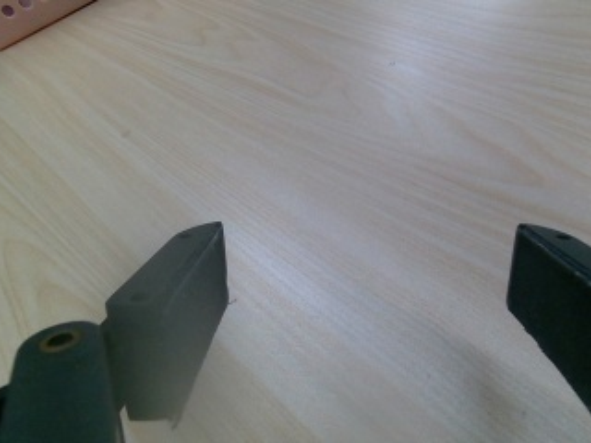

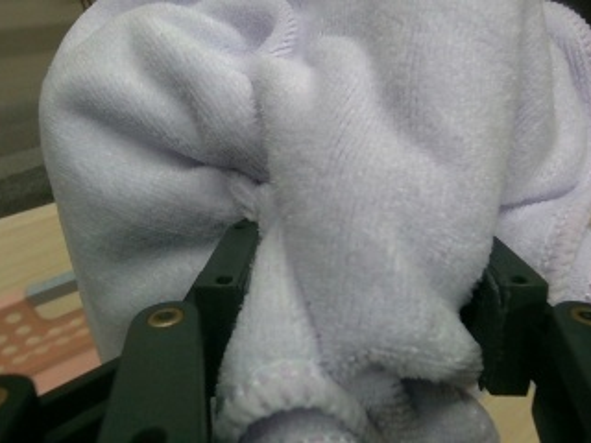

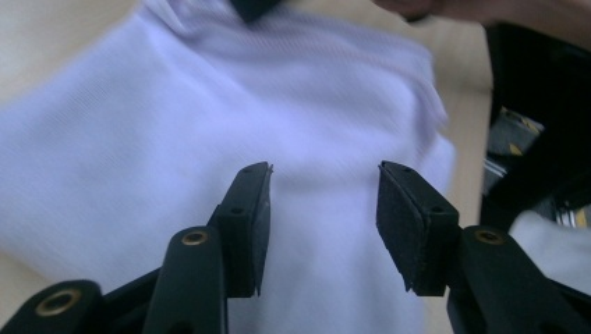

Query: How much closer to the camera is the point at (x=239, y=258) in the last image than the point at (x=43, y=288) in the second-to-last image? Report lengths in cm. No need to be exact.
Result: 23
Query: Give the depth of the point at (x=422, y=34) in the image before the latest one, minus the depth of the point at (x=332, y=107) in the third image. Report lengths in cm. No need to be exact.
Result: -15
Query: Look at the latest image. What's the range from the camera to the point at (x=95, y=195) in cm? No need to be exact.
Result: 15
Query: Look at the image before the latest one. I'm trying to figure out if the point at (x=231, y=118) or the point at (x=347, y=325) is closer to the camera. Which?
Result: point at (x=347, y=325)
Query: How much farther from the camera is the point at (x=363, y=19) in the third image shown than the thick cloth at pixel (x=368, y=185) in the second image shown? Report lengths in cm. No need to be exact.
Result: 24
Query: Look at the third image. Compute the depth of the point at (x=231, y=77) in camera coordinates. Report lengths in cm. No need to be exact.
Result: 22
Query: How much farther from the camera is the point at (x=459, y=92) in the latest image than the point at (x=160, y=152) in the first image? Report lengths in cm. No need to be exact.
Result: 6
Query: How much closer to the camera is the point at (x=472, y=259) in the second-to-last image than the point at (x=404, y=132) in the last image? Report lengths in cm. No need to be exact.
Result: 15
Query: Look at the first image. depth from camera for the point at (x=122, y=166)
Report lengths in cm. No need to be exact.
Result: 23
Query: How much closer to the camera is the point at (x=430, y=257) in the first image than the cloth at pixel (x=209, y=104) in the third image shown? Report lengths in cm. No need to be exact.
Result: 5
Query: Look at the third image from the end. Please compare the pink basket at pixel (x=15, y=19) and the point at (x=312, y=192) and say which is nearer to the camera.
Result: point at (x=312, y=192)
